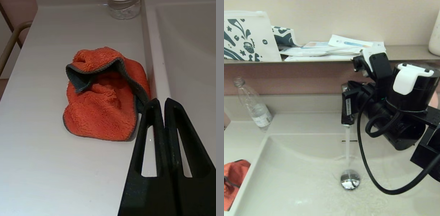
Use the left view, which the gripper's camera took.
<question>Distance of the spot at pixel 162,26 from the lens?
A: 7.5 in
B: 3.7 in
C: 15.4 in</question>
<answer>C</answer>
<question>Assess if the spot at pixel 188,75 is at a larger distance from the camera than the spot at pixel 118,166.
A: No
B: Yes</question>
<answer>B</answer>
<question>the spot at pixel 139,58 further than 25 in from cam
A: Yes
B: No</question>
<answer>B</answer>
<question>Need depth of the smooth off-white desk at 37,171 from the camera.
A: 47.9 in
B: 22.9 in
C: 10.9 in</question>
<answer>C</answer>
